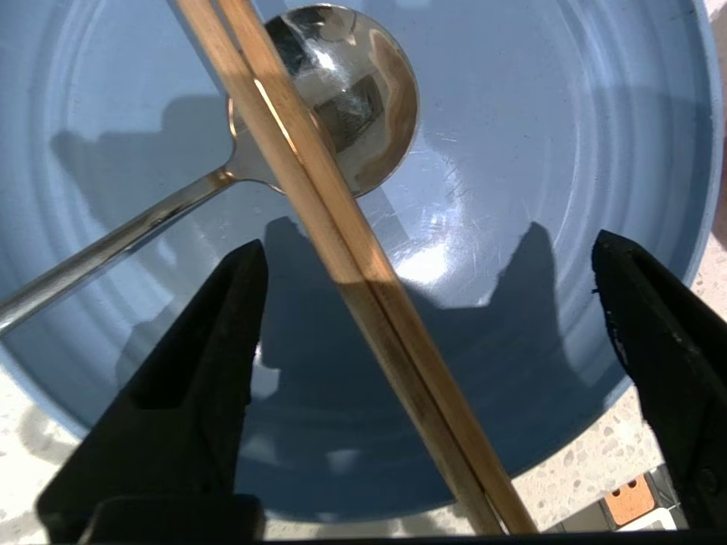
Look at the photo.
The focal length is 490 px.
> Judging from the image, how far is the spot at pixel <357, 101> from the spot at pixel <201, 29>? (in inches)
1.7
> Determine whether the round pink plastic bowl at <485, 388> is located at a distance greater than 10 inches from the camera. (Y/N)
not in the image
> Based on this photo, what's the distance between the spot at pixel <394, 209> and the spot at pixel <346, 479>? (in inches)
3.2
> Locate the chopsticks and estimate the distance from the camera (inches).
<336, 250>, 4.9 inches
